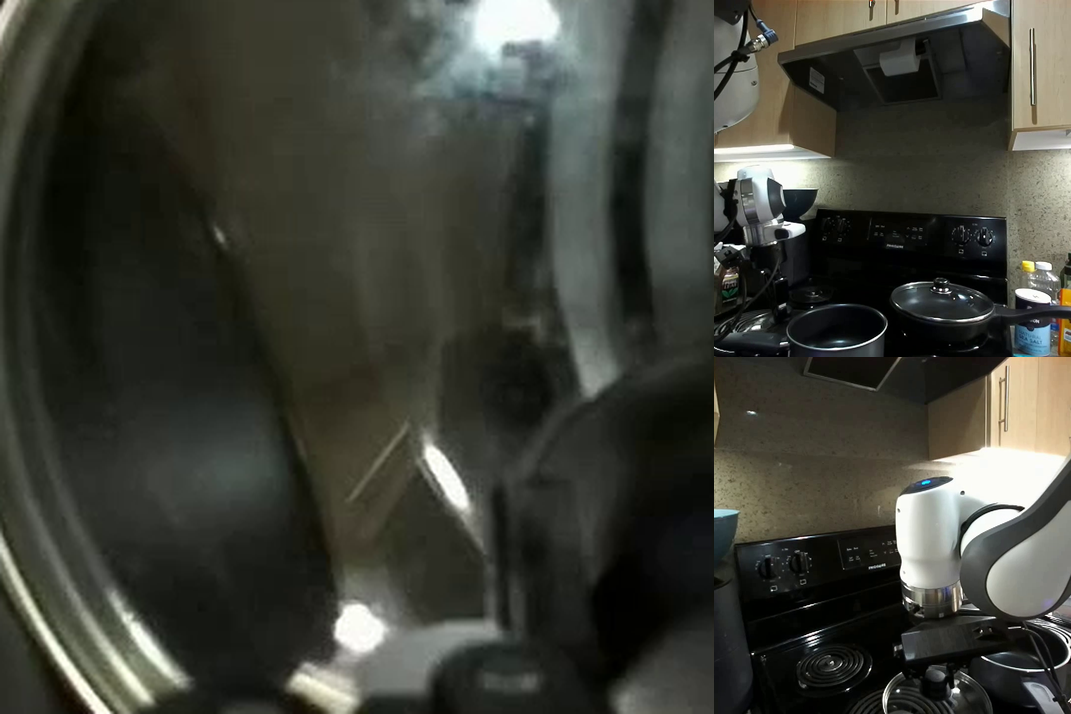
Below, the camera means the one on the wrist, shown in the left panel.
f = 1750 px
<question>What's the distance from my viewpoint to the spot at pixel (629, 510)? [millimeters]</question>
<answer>I'd say 156 mm.</answer>
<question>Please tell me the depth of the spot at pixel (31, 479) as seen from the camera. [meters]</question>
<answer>Approximately 0.224 m.</answer>
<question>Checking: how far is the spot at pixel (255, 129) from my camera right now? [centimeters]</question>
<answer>I'd say 20.7 cm.</answer>
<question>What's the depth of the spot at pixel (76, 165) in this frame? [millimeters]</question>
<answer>Depth: 211 mm.</answer>
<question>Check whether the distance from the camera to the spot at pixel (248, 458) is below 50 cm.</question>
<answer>Yes</answer>
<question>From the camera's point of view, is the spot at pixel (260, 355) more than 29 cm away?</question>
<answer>No</answer>
